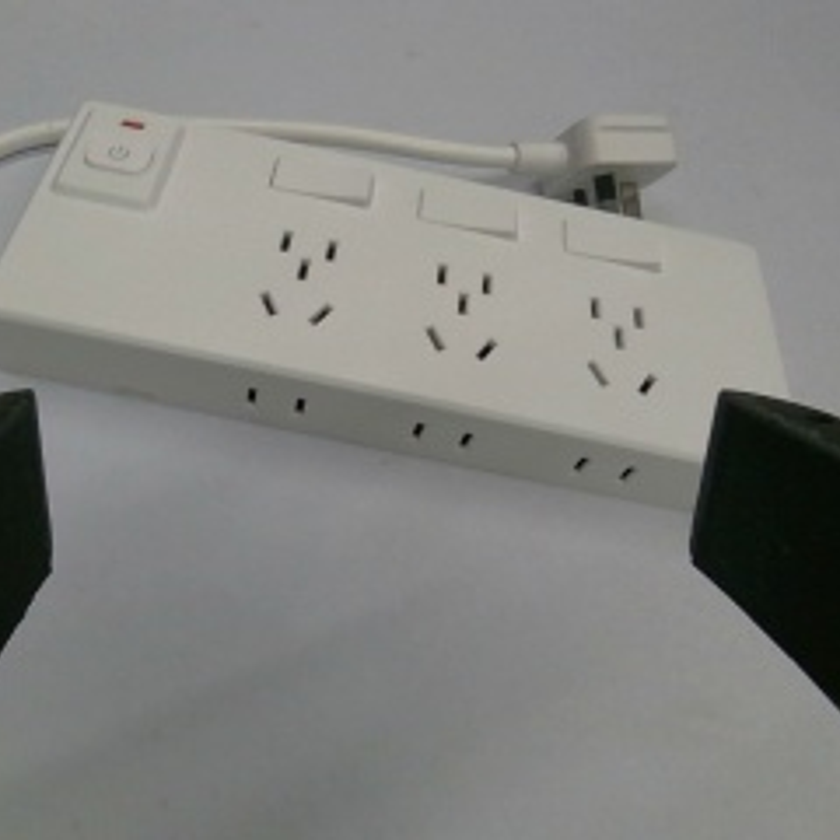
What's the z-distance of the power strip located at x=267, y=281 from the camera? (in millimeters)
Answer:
201 millimeters
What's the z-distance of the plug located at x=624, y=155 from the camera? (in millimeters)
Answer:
240 millimeters
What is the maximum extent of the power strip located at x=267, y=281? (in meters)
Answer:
0.209 meters
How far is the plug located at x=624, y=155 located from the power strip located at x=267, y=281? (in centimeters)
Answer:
12.6 centimeters
